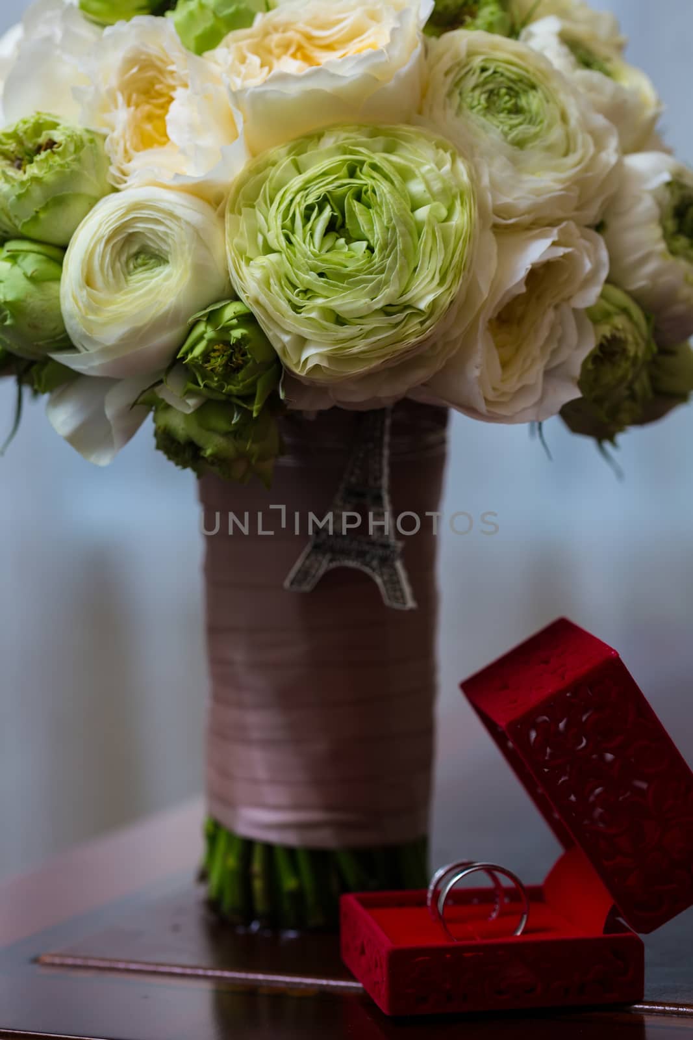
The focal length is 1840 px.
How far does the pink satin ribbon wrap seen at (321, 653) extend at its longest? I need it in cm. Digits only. 11.1
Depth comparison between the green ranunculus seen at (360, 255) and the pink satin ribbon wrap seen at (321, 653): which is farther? pink satin ribbon wrap
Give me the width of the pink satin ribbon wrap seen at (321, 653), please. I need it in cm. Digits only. 5.7
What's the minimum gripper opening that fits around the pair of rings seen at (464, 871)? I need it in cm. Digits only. 2.2
